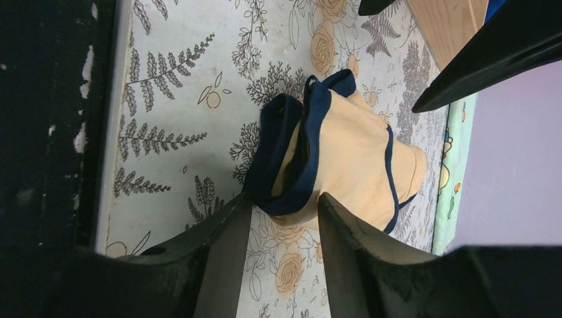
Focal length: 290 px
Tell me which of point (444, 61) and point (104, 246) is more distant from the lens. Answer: point (444, 61)
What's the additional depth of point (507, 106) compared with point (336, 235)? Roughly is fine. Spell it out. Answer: twenty inches
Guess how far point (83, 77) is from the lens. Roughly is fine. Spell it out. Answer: four inches
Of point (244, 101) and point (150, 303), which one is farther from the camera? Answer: point (244, 101)
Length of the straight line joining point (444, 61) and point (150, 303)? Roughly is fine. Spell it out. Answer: sixteen inches
